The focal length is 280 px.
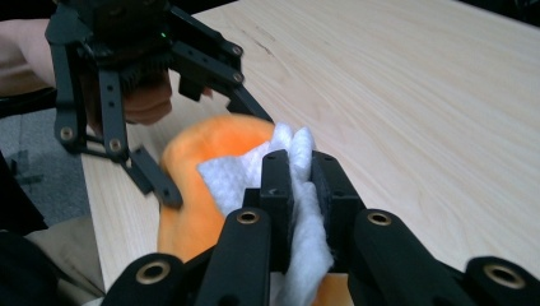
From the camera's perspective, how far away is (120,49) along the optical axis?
0.158 meters

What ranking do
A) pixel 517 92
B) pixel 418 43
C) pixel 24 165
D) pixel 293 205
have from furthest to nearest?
pixel 24 165 → pixel 418 43 → pixel 517 92 → pixel 293 205

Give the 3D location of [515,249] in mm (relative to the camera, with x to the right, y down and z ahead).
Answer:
(179, 69, 199)

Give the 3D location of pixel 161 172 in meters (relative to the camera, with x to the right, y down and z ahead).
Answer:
(-0.056, 0.010, 0.144)

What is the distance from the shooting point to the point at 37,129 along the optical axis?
4.531 feet

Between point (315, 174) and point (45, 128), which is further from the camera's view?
point (45, 128)

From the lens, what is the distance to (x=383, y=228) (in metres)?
0.064

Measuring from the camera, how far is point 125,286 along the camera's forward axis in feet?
0.170

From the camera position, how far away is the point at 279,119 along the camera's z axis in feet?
0.998

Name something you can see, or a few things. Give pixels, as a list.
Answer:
- white cloth (255,175)

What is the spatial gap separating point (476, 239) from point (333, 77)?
227mm

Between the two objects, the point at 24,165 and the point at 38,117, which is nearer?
the point at 24,165

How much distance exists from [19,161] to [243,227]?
5.354 feet

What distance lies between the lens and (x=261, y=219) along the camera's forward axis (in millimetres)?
69

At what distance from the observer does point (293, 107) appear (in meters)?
0.315

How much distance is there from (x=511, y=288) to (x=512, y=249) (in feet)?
0.668

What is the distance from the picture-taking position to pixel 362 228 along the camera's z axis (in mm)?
65

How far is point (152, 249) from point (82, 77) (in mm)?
134
